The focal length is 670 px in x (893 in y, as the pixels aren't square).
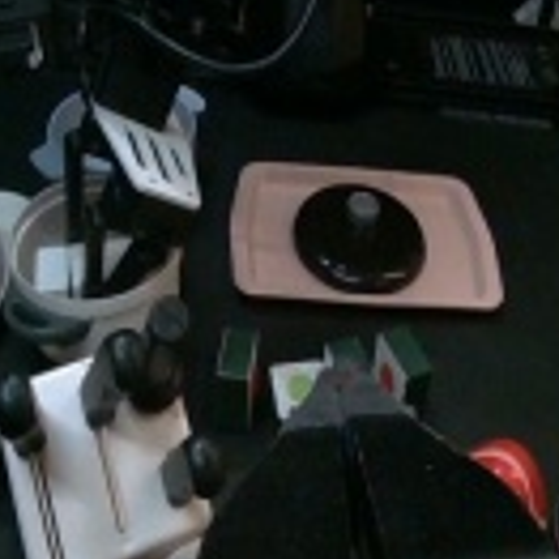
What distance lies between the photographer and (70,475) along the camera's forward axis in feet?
1.00

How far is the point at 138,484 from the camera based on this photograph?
309mm

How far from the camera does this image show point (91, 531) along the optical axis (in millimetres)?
299

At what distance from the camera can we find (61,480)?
0.30m

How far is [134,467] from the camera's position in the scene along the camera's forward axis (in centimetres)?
31.1
